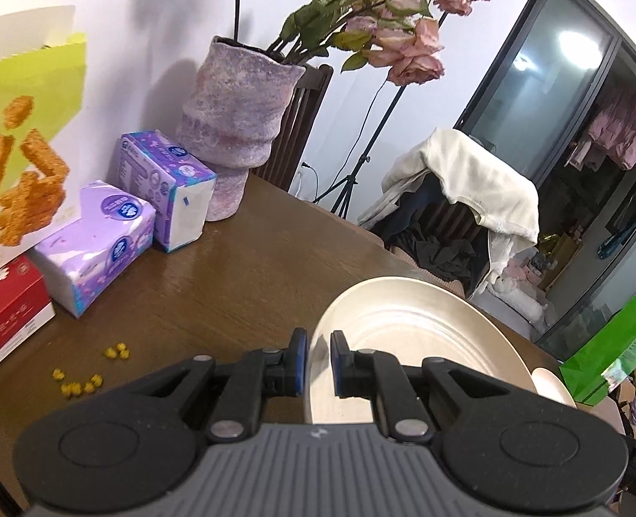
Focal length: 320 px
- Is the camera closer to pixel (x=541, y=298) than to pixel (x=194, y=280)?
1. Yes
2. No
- 2
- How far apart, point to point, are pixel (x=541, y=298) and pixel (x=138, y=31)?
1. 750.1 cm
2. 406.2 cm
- 2
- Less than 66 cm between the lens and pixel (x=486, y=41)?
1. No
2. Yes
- 1
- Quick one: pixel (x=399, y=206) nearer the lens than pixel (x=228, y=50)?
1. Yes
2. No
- 2
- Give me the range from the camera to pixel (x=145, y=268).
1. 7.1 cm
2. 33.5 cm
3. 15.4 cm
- 2
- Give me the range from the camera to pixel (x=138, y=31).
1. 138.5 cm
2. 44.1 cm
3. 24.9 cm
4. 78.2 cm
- 3
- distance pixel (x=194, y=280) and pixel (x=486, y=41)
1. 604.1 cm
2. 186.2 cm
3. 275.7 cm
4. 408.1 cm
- 2
